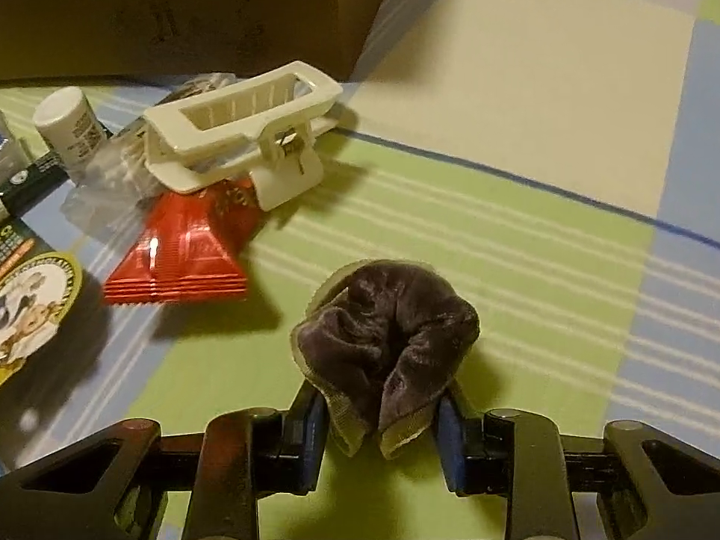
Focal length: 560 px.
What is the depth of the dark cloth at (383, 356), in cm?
12.4
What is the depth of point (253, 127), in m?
0.197
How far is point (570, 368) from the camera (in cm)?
17.4
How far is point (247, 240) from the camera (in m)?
0.216
